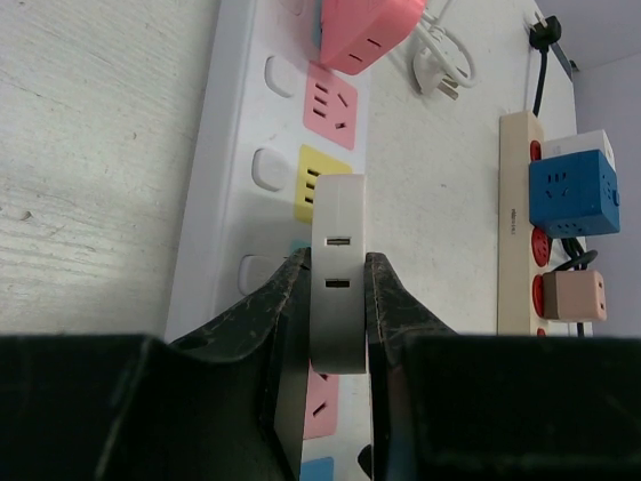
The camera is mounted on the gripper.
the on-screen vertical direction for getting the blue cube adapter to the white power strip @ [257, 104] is up
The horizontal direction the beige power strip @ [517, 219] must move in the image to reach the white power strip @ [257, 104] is left.
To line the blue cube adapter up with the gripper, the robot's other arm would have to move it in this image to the left.
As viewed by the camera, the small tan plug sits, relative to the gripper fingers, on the right.
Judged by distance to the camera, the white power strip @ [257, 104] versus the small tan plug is closer.
